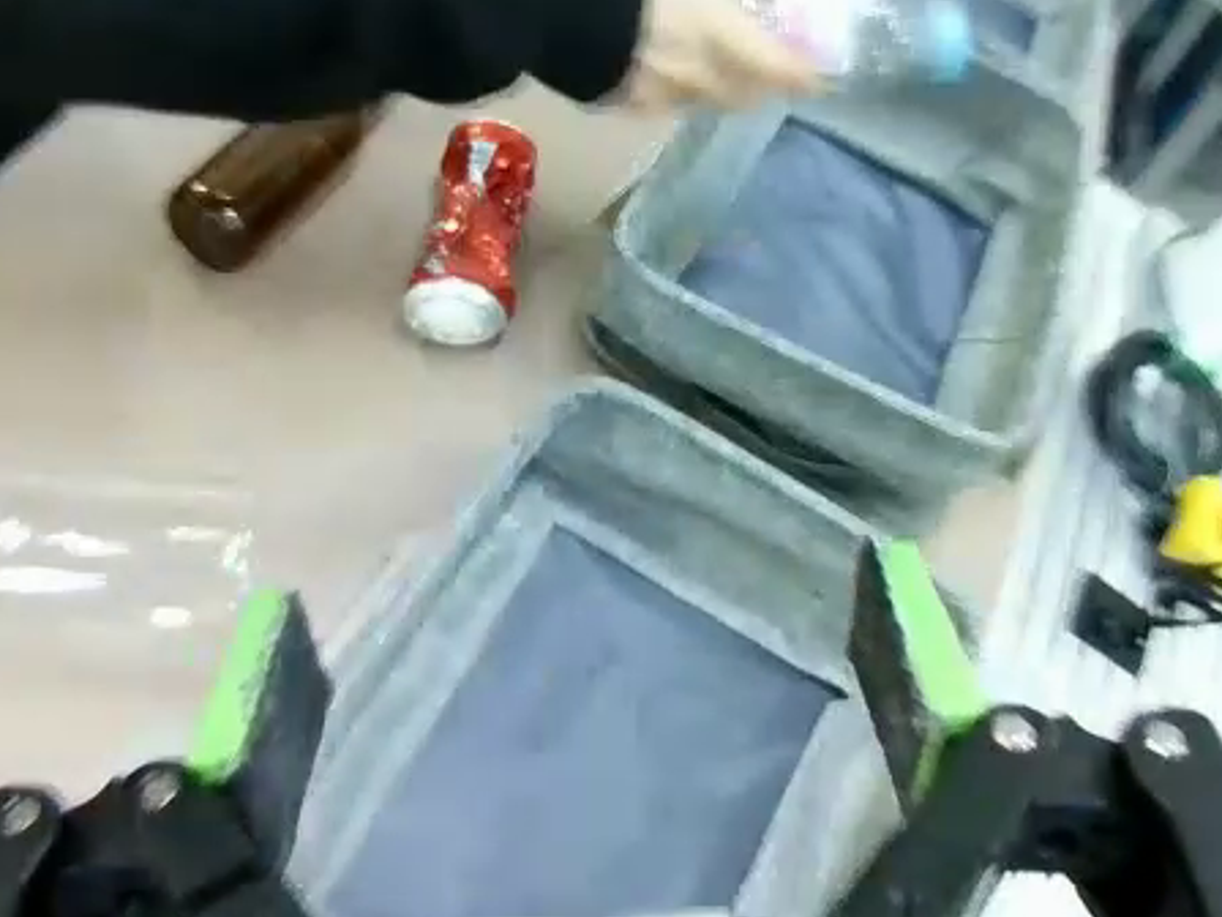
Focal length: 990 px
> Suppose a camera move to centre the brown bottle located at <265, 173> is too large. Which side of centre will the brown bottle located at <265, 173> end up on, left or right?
right
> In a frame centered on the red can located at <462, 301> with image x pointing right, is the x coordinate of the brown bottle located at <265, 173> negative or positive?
negative
